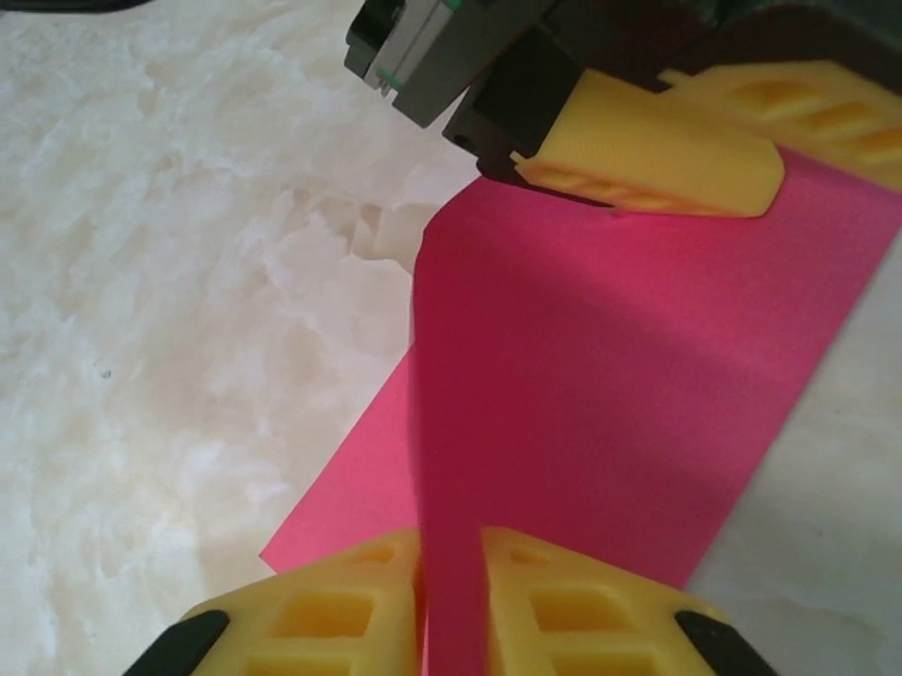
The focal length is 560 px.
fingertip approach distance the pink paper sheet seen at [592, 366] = 0.055 metres
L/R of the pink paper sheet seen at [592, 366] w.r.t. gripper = right
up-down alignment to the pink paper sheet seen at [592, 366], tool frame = up: 0.006 metres
